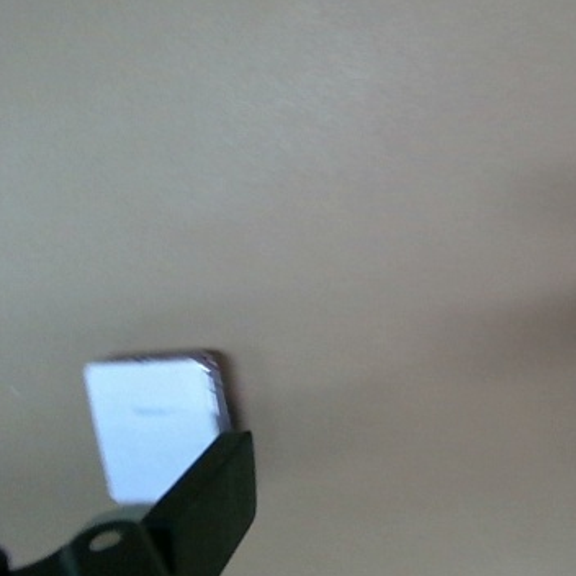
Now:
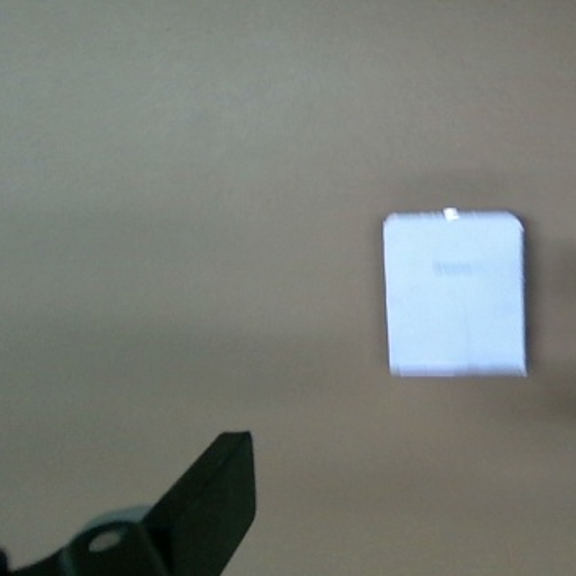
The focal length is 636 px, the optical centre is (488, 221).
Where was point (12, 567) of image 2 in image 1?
on the gripper
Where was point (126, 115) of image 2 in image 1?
[408, 14]
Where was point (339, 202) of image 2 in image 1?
out of view
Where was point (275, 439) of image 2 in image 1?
out of view
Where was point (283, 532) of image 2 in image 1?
out of view
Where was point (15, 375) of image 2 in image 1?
[371, 329]
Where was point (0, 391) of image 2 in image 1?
[361, 350]
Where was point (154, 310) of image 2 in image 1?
[497, 214]
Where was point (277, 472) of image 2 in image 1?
out of view
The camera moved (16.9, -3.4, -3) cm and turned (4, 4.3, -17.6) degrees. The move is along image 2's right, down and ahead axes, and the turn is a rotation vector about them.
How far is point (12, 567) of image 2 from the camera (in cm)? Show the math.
Match in image 1: it moves with the camera, so can't triangulate
Depth by eye ≈ 37.6 cm
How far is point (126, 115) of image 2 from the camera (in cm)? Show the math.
Match in image 1: (408, 14)
Lens distortion: small
Corrected for the turn = (408, 14) rotated by (-4, -4.3, 17.6) degrees = (421, 39)
Parallax in x = 421 - 126 = 295 px
Pixels from centre = 421 - 488 = -67 px
Depth = (focal length * move right - pixels from centre * move ahead) / parallax = (636 * 16.9 - (-67) * (-3)) / 295 = (10748.4 - 201) / 295 = 10547.4 / 295 = 35.8 cm
